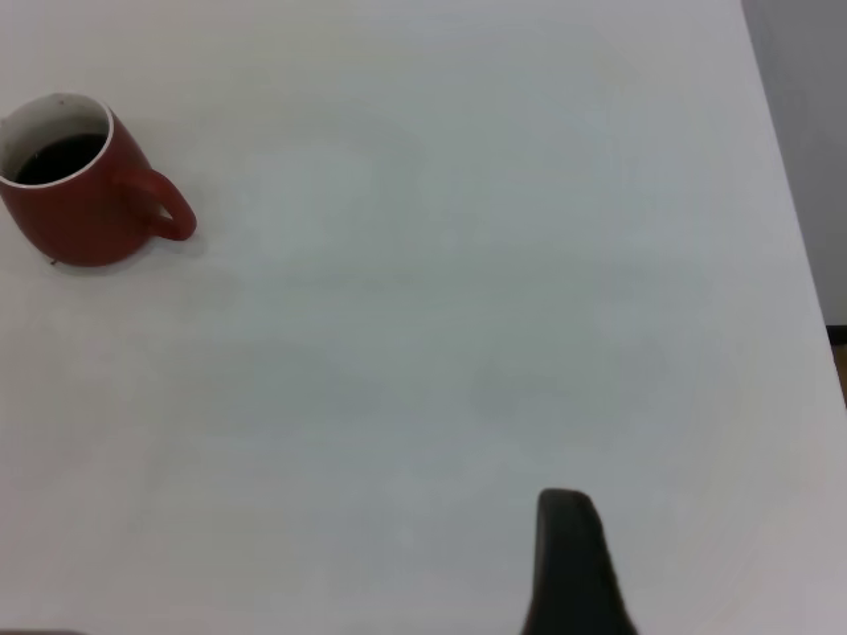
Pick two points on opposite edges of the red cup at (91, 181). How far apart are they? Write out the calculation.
True span ≈ 9.2 cm
Opposite edges: (26, 237), (136, 144)
Apparent span = √((136 − 26)² + (237 − 144)²) = 144 px
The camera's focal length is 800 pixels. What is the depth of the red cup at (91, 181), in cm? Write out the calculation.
Distance = focal length × true span / apparent span = 800 × 9.2 / 144 = 51.1 cm
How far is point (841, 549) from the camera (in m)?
0.464
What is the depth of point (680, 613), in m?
0.446
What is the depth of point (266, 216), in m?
0.569
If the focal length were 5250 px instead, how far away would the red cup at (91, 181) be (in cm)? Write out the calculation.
Distance = focal length × true span / apparent span = 5250 × 9.2 / 144 = 335.4 cm
